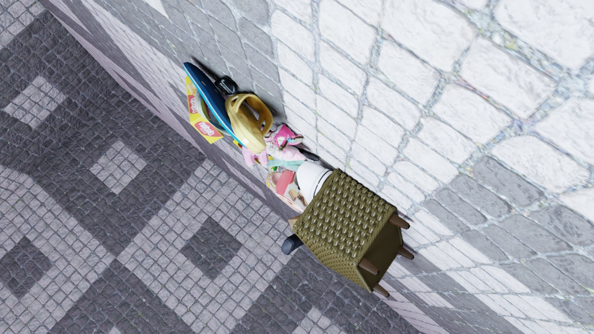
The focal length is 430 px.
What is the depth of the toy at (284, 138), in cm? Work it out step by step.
Edges: (277, 127), (300, 143)
Physical size parallel to the image plane: about 6.5 cm
Size in the image = sqrt((300 - 277)^2 + (143 - 127)^2) = 28 px
Distance from the camera = focal length * physical size / size in the image = 430 * 6.5 / 28 = 99.8 cm
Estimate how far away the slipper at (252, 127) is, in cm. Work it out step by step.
Edges: (251, 93), (251, 152)
Physical size parallel to the image plane: about 13.2 cm
Size in the image = 152 - 93 = 59 px
Distance from the camera = focal length * physical size / size in the image = 430 * 13.2 / 59 = 96.2 cm
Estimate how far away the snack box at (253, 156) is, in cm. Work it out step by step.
Edges: (233, 140), (276, 170)
Physical size parallel to the image plane: about 16.3 cm
Size in the image = sqrt((276 - 233)^2 + (170 - 140)^2) = 52 px
Distance from the camera = focal length * physical size / size in the image = 430 * 16.3 / 52 = 134.8 cm
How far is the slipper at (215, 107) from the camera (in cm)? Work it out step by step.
Edges: (188, 62), (240, 143)
Physical size parallel to the image plane: about 23.1 cm
Size in the image = sqrt((240 - 188)^2 + (143 - 62)^2) = 96 px
Distance from the camera = focal length * physical size / size in the image = 430 * 23.1 / 96 = 103.5 cm
